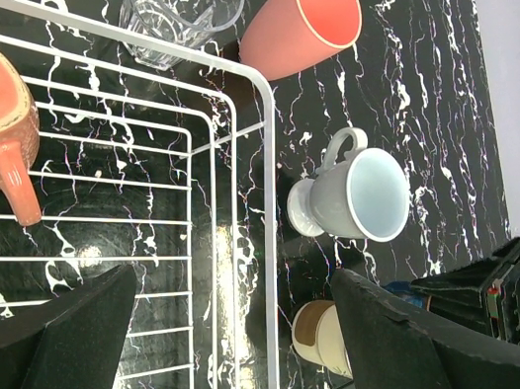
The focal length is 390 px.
- the mug near (348,202) width: 101 millimetres
- depth of the mug near (348,202): 330 millimetres
